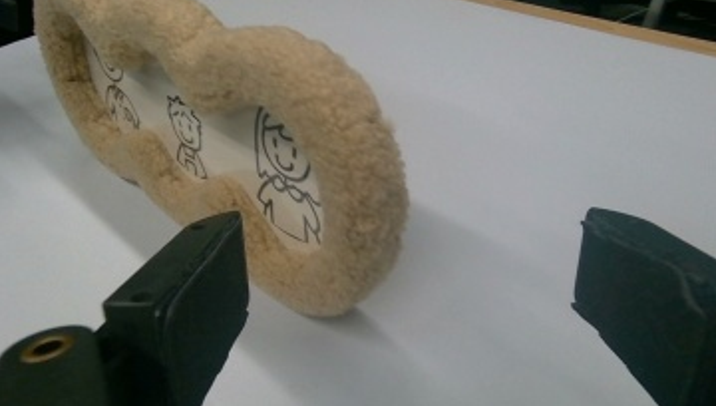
Which is further off, point (333, 235) or point (695, 196)? point (695, 196)
please estimate depth for point (386, 343)
Measure in centimeters. Roughly is fine. Digits only. 21
i need the depth for point (645, 90)
Measure in centimeters. Roughly is fine. Digits only. 34
Tell me how far into the scene point (593, 140) sits, measured from the camera. Measure in centimeters. Roughly is fine. Digits only. 30
How far does point (645, 90) sit from point (333, 235) in centimeters? Roughly is fine. Digits only. 32
From the camera, how far is point (400, 106) in centimeters? Roughly is fine. Digits only. 35
